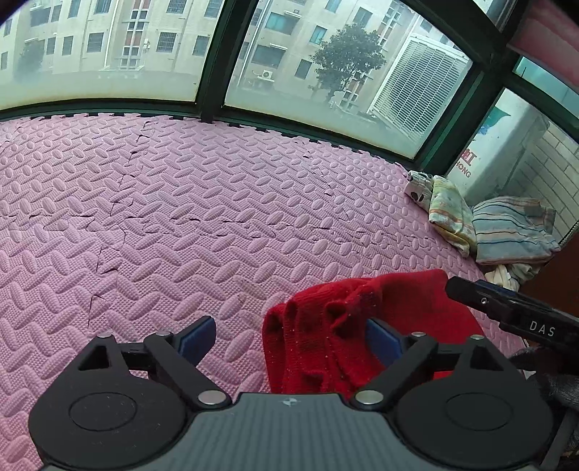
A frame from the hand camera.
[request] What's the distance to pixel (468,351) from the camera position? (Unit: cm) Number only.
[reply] 7.2
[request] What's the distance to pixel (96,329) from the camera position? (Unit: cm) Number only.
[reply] 16.3
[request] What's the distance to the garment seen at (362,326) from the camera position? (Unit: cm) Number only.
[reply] 15.3
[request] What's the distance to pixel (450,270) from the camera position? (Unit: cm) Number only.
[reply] 39.5
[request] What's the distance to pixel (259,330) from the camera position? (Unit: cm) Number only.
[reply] 21.7
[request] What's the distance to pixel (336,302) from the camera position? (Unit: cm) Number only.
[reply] 14.8
